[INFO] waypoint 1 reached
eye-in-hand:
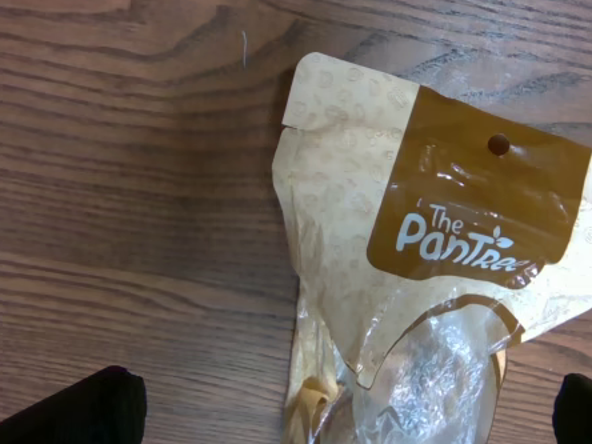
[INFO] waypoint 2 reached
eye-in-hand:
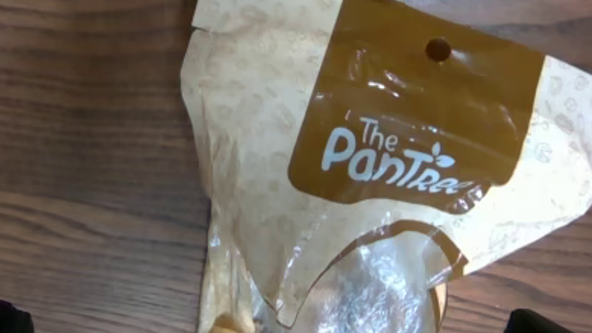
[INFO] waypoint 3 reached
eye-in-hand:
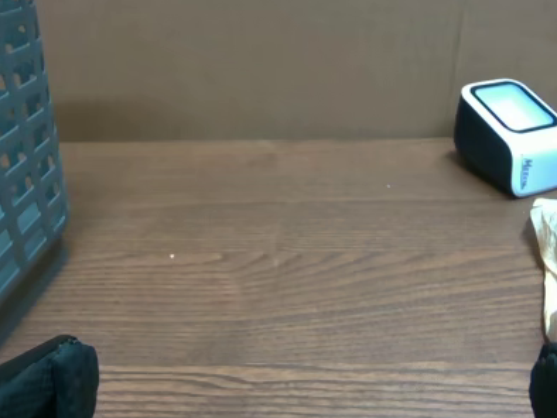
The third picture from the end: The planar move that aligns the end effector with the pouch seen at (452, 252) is 3.7 cm right and 0.3 cm up.
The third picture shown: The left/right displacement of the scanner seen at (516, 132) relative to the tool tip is 21.0 cm right.
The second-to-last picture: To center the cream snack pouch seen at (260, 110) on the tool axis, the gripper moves 0.0 cm right and 1.8 cm up.
